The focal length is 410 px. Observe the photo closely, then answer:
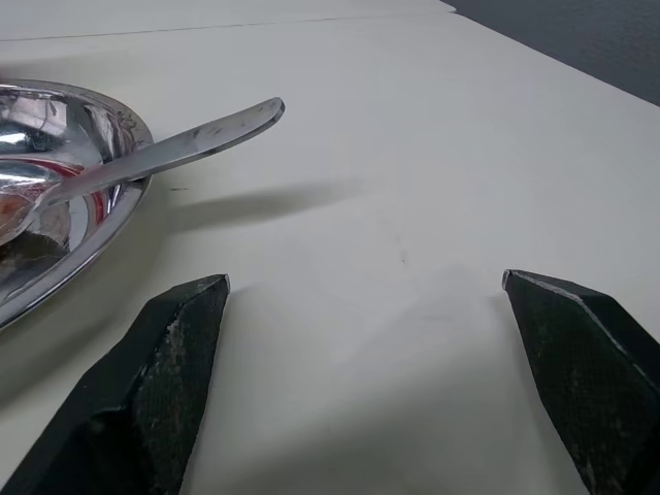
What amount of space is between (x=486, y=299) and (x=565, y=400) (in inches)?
1.64

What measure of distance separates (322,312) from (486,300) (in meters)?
0.046

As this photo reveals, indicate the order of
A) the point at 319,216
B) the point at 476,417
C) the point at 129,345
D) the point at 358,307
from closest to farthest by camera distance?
the point at 129,345 → the point at 476,417 → the point at 358,307 → the point at 319,216

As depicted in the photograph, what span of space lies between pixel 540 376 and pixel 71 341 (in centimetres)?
10.8

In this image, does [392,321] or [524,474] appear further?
[392,321]

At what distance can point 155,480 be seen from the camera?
0.064m

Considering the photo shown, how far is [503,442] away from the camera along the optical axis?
0.276ft

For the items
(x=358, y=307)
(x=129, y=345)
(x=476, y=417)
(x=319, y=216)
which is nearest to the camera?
(x=129, y=345)

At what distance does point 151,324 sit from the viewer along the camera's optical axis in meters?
0.070

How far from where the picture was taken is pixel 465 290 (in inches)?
4.58

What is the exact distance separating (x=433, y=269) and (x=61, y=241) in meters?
0.112

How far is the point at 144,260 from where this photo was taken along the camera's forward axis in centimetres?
12.1

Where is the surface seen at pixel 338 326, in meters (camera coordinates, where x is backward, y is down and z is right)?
(-0.106, 0.020, 0.004)

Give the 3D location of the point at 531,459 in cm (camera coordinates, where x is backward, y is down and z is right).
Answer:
(-8.2, 4.3, 4.2)

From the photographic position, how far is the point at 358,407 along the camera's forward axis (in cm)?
8.9

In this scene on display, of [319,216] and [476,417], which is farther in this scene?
[319,216]

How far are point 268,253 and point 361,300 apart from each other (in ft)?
0.107

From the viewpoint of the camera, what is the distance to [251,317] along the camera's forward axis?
0.107 m

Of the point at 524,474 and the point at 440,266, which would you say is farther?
the point at 440,266

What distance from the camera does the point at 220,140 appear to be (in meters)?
0.115

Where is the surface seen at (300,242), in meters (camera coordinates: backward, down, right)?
(-0.129, -0.002, -0.007)

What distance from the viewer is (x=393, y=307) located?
0.111 metres
